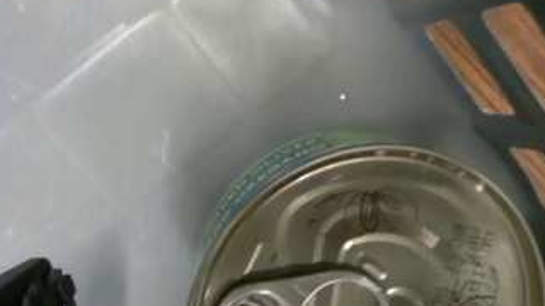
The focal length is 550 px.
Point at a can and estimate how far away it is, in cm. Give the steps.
Position in the image: (424, 277)
Opposite edges: (201, 265), (542, 265)
Span in the image = 542 - 201 = 341 px
Physical span ≈ 7.1 cm
Depth = focal length × physical span / span in the image = 550 × 7.1 / 341 = 11.5 cm
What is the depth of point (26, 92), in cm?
12.8
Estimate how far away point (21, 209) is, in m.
0.129
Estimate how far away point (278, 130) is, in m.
0.142
